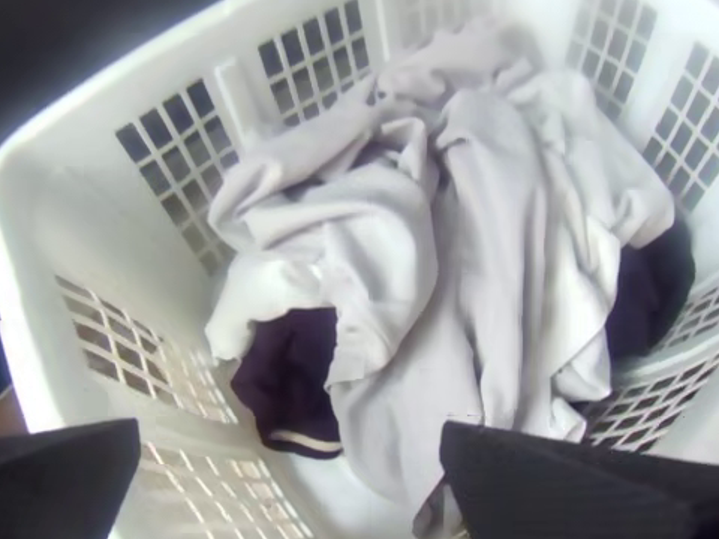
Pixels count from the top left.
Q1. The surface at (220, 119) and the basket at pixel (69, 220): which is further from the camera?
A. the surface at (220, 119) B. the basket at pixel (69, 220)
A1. A

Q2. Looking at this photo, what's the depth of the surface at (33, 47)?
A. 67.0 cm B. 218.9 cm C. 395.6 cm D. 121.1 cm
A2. A

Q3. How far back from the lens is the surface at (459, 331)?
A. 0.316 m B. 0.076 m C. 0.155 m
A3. A

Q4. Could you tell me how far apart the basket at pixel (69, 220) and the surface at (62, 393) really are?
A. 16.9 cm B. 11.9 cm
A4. A

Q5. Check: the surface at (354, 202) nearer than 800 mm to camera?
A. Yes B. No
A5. A

